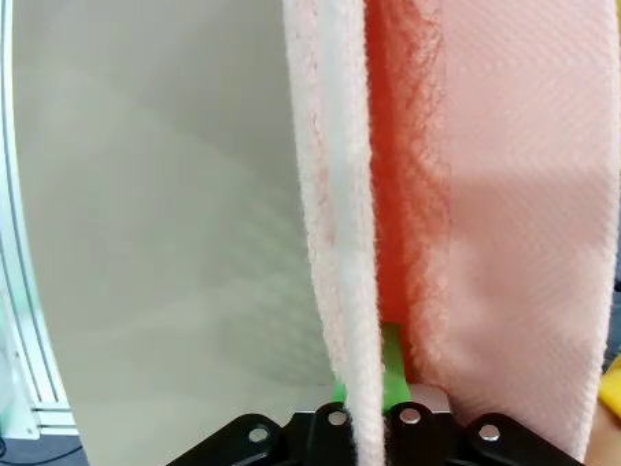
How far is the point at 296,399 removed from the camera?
0.521 meters

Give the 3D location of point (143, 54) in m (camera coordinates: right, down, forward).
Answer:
(-0.158, -0.165, 0.426)

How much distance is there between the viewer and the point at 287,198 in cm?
47.1

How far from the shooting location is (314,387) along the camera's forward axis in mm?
519

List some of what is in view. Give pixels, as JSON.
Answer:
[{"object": "towel", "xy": [461, 136]}]

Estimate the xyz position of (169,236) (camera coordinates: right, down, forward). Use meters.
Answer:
(-0.136, 0.003, 0.468)

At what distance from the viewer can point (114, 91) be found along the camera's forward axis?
431 mm

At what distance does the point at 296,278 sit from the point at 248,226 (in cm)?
7.0

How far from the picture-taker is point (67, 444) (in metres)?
1.515

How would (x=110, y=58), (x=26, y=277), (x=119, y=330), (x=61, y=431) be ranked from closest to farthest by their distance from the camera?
1. (x=110, y=58)
2. (x=119, y=330)
3. (x=26, y=277)
4. (x=61, y=431)

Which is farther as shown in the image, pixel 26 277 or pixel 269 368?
pixel 26 277

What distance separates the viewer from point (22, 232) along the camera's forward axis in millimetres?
585

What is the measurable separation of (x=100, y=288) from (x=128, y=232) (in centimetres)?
6.7

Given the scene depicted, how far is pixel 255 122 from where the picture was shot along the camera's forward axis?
1.481 feet

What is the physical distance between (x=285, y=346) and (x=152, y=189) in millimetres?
206

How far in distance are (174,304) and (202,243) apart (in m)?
0.071

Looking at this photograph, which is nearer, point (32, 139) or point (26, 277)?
point (32, 139)

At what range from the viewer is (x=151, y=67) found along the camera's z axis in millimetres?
430
